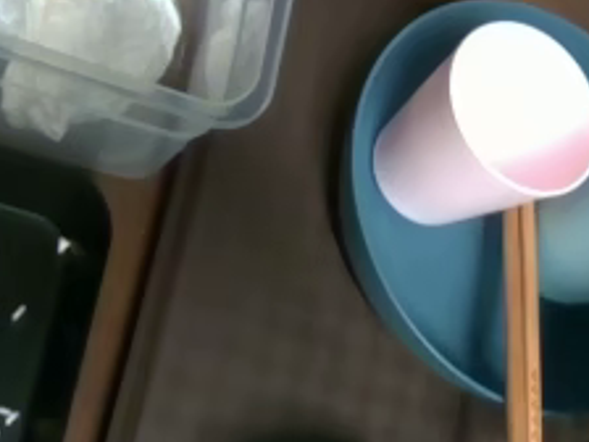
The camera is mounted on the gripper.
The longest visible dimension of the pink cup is 0.098 metres.
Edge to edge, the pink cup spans 0.070 metres.
